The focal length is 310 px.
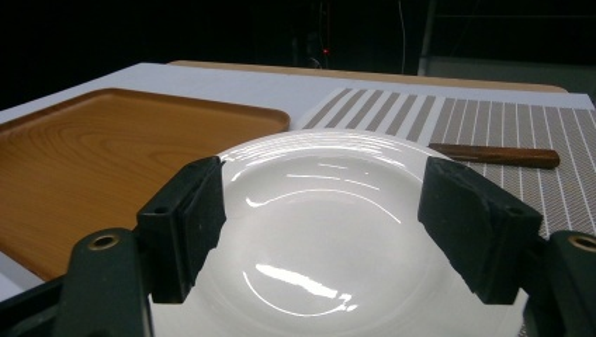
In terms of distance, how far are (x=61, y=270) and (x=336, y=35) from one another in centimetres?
170.2

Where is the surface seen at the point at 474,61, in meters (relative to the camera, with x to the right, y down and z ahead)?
(0.859, -0.521, 1.473)

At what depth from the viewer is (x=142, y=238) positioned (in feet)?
0.222

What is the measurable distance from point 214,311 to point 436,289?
11.5cm

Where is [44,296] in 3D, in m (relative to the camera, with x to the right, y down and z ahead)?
(-0.050, 0.026, 0.060)

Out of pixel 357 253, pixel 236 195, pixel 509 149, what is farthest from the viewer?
pixel 509 149

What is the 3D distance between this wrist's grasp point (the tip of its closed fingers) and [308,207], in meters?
0.116

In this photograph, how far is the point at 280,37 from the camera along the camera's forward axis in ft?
5.398

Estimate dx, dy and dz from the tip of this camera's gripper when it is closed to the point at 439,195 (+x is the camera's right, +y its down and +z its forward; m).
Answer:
(0.033, 0.002, -0.021)

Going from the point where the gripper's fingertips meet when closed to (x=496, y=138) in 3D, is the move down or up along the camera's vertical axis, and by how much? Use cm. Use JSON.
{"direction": "up", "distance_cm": 3.6}

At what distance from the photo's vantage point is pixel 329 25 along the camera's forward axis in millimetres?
1651

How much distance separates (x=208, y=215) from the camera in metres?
0.086

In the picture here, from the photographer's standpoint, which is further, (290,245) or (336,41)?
(336,41)

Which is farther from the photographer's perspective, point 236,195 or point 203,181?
point 236,195

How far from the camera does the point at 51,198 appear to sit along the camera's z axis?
27.1cm

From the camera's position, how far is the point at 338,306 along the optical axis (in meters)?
0.162

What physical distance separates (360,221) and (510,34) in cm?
160.8

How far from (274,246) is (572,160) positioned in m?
0.260

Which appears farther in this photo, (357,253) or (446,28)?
(446,28)

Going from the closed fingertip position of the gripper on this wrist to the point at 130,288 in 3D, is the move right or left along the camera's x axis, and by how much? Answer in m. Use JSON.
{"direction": "left", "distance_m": 0.038}

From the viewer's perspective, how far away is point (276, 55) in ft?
5.447

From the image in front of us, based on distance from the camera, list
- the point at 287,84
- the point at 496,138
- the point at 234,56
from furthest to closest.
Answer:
1. the point at 234,56
2. the point at 287,84
3. the point at 496,138

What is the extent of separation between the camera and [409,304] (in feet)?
0.518

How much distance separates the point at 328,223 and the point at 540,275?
151 millimetres

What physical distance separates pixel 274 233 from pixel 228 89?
0.345 meters

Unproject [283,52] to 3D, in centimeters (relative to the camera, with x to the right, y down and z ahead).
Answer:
(-7.9, -64.2, 169.2)

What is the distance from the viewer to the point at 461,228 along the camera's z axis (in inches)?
3.21
